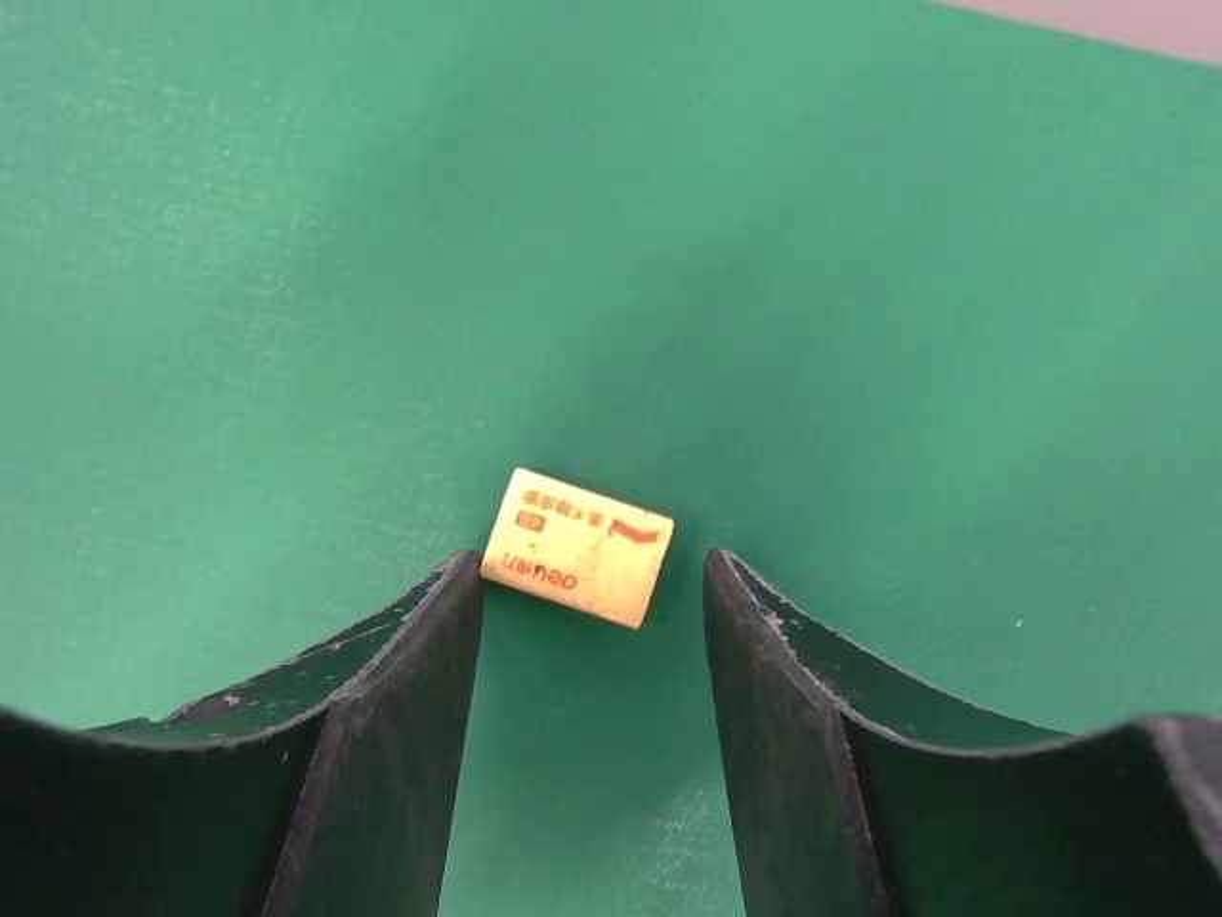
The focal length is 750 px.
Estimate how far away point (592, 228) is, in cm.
15.1
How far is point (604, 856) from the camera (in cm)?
15.0
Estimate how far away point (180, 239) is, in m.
0.147
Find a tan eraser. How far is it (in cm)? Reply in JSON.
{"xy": [579, 549], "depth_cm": 13.5}
